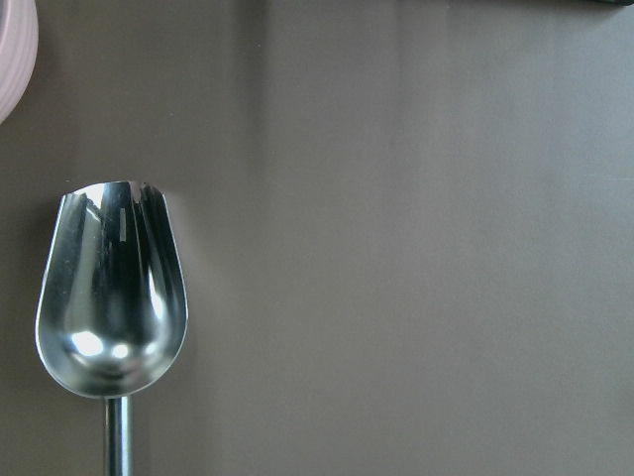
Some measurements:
Report the depth value at the point at column 179, row 177. In inches, please. Leave out the unit. Answer: 13.7
What's the camera's distance to the point at column 348, row 136? In inches, please. Leave out the unit. Answer: 14.2
how far between the point at column 74, row 260 and the point at column 502, row 122
In inches, please. Leave out the unit. Answer: 13.5
What depth would a depth sensor at the camera report for the point at column 616, row 166? In inches, please. Leave out the unit. Answer: 15.1
how far is it the point at column 179, row 177 to the point at column 342, row 290
In inches, please. Leave out the unit. Answer: 6.0
